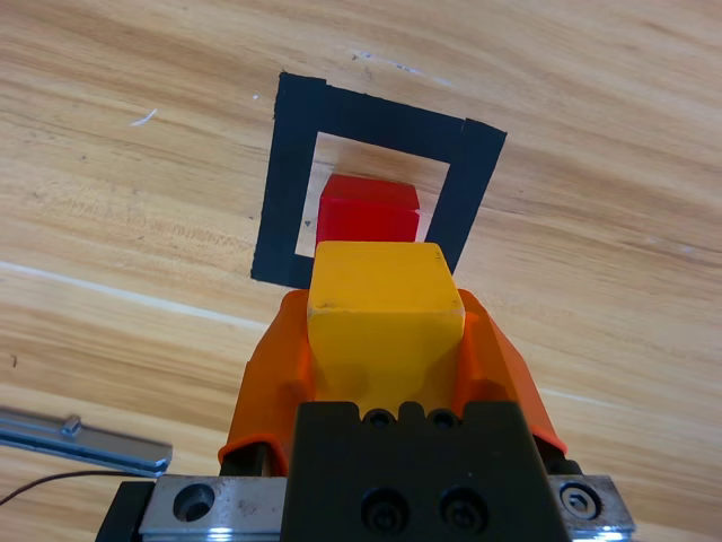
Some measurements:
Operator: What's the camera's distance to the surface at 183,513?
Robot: Close to 78 mm.
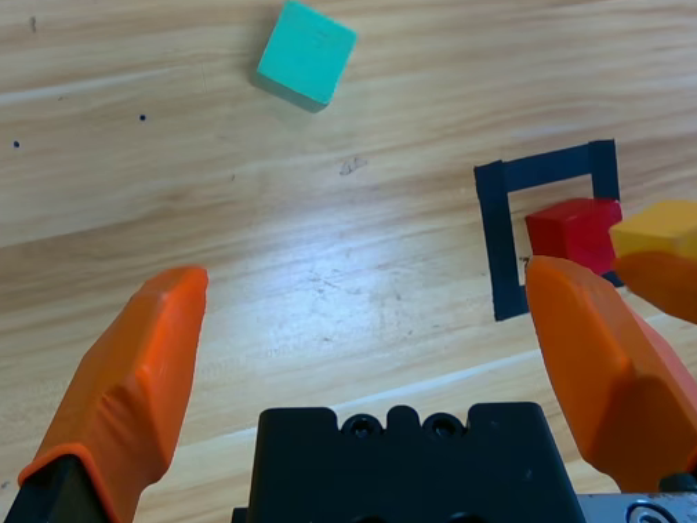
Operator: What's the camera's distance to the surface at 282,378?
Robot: Close to 335 mm.
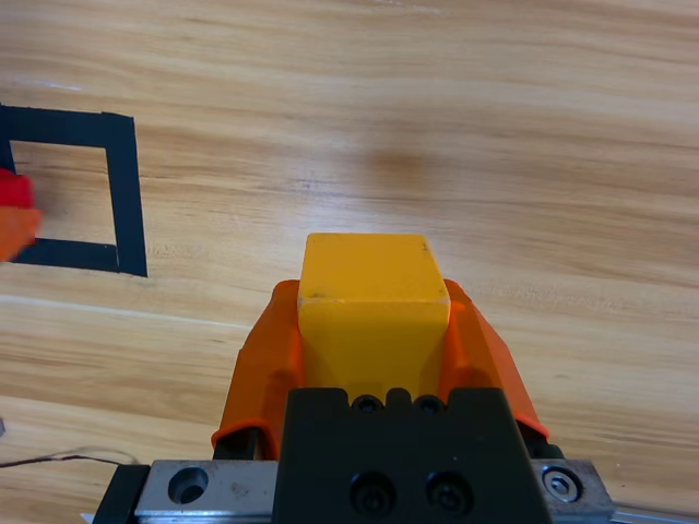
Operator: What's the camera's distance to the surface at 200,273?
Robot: Close to 281 mm.
